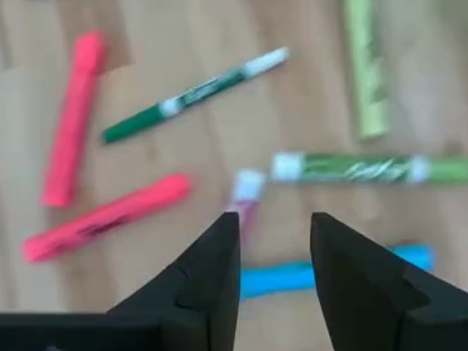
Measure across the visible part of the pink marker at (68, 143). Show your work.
Real size ~ 12.1 cm
Edge pixels: (55, 206), (93, 32)
Size in pixels = sqrt((93 - 55)**2 + (206 - 32)**2) = 178 px
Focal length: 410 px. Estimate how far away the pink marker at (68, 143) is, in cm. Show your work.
Depth = focal length * real size / size in pixels = 410 * 12.1 / 178 = 27.9 cm
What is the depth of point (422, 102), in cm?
25.8
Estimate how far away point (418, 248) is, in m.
0.241
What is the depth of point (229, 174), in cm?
27.1
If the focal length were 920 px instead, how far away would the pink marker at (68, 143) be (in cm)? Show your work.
Depth = focal length * real size / size in pixels = 920 * 12.1 / 178 = 62.5 cm
